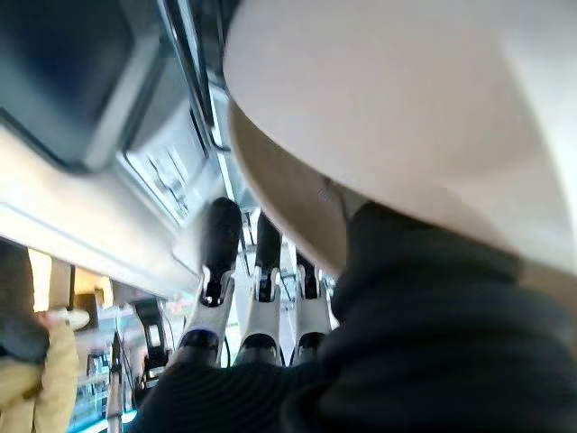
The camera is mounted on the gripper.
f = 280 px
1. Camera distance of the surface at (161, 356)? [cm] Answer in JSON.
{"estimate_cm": 187.0}
